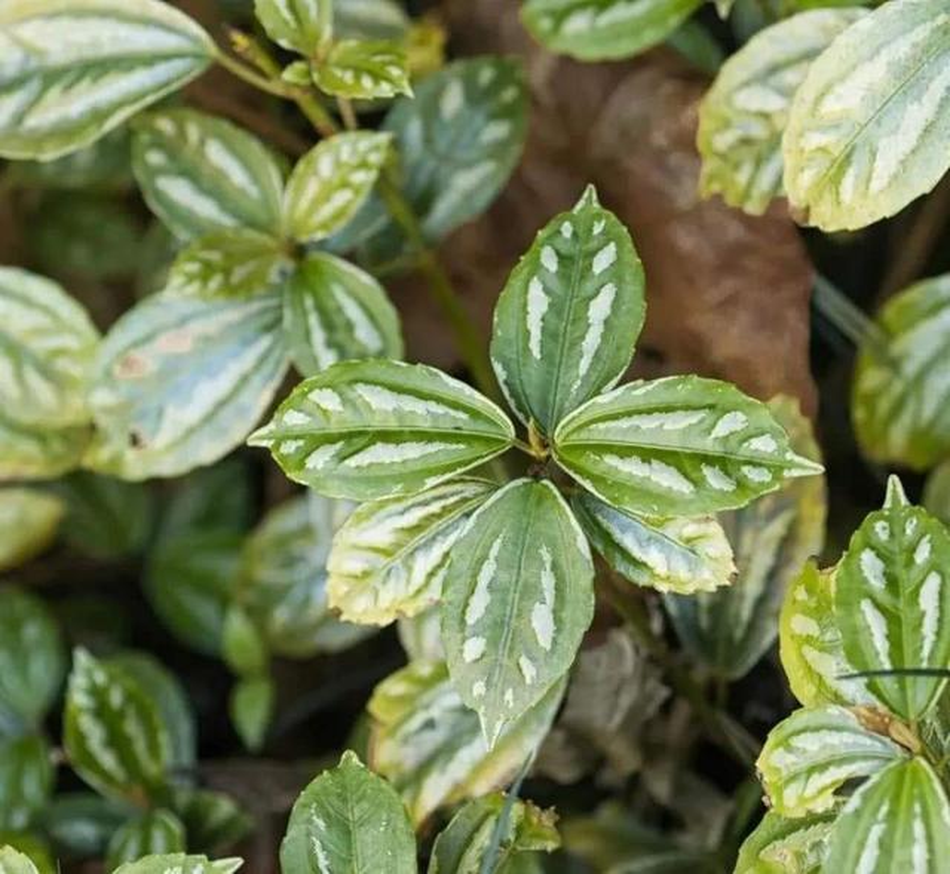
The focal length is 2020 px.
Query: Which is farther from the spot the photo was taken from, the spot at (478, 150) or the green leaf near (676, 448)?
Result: the spot at (478, 150)
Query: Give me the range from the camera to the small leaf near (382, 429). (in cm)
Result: roughly 45.9 centimeters
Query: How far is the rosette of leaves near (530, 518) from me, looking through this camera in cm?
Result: roughly 45.9 centimeters
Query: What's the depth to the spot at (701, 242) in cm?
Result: roughly 60.1 centimeters
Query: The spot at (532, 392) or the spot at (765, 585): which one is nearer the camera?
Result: the spot at (532, 392)
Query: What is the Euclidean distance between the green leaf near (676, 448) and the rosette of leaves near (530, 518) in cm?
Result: roughly 3.7 centimeters
